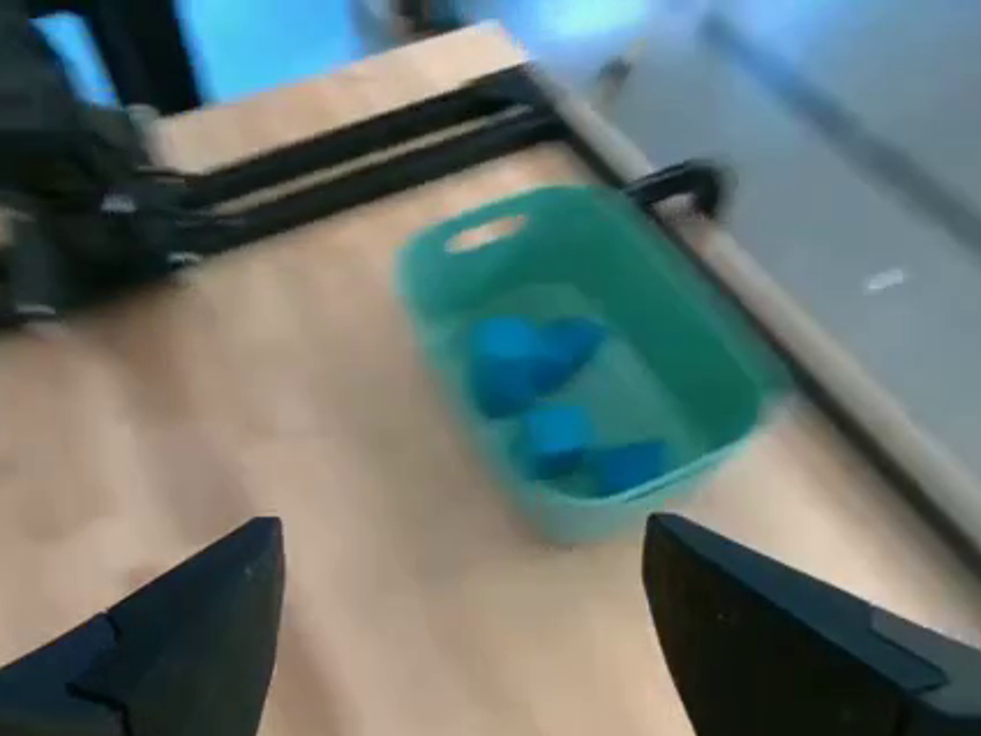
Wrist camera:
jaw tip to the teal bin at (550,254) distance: 41.9 cm.
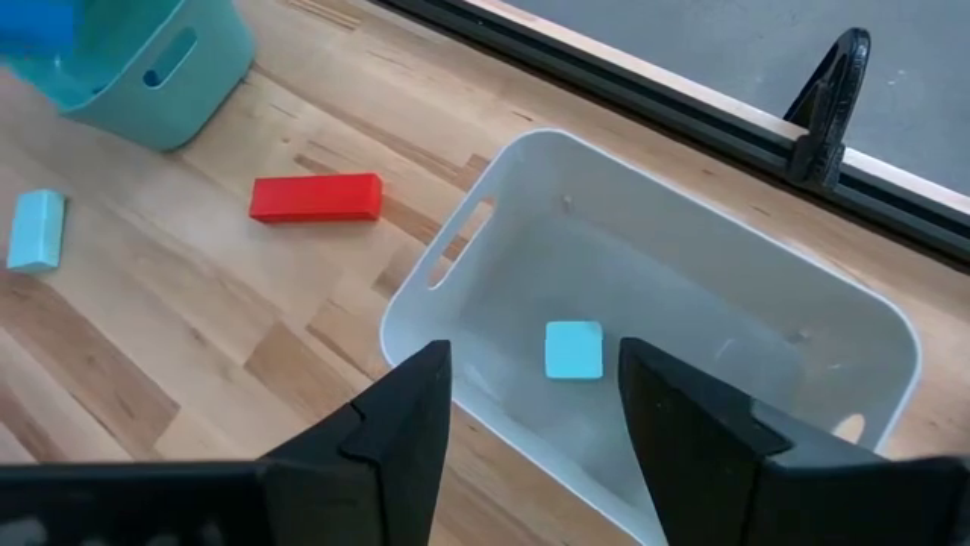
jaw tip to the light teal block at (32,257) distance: 43.6 cm.
